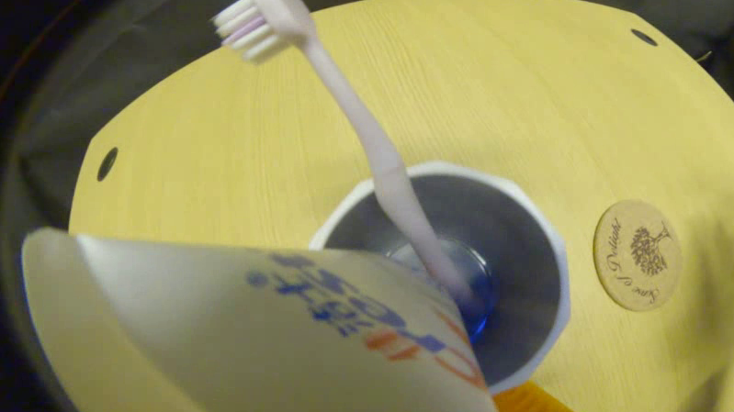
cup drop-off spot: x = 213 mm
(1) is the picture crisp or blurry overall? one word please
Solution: blurry
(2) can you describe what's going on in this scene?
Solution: a pale pink toothbrush is standing in a dark-lined cup with a white rim on a light wooden surface. a white tube-like object with blue and orange lettering reaches in from the lower left, partly covering the cup. off to the right there's a round coaster with a tree design, and the area around the table is dark.
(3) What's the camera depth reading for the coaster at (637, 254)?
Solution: approximately 14.3 cm
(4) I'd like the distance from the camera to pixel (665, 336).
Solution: approximately 11.2 cm
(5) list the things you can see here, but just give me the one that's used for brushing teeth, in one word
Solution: toothbrush
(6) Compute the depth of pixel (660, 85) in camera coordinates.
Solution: approximately 18.9 cm
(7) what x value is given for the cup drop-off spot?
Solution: the cup drop-off spot is at x = 213 mm.
